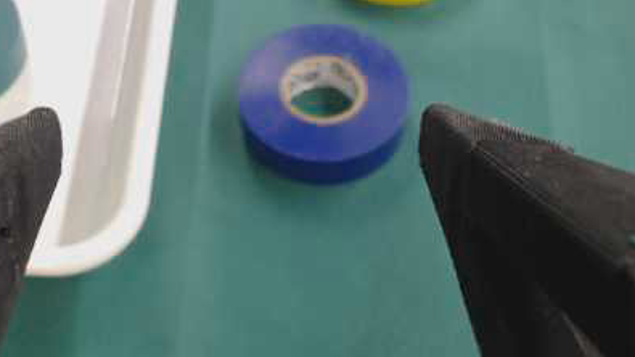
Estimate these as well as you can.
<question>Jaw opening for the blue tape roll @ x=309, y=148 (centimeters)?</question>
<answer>7.2</answer>
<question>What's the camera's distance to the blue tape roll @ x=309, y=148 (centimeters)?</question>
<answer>42.3</answer>
